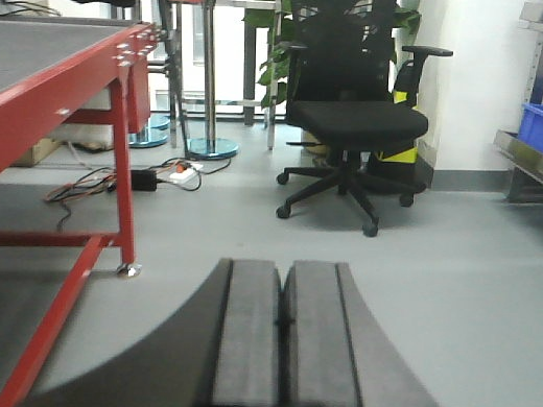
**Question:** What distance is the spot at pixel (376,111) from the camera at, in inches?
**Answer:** Roughly 83.3 inches.

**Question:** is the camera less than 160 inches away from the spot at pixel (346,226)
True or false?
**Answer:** true

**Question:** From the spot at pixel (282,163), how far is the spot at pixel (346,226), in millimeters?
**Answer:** Just about 790 millimeters.

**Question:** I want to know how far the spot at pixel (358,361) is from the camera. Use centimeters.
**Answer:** Close to 8.6 centimeters.

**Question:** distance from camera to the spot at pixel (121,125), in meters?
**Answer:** Somewhere near 1.520 meters.

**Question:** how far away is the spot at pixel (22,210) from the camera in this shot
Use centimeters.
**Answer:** It's 216.1 centimeters away.

